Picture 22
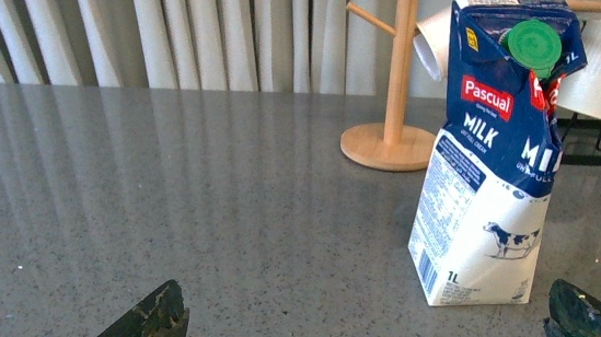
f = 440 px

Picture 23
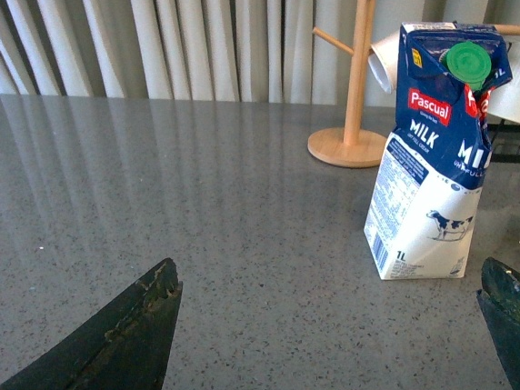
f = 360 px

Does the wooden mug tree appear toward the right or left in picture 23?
right
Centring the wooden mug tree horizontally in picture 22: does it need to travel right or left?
left
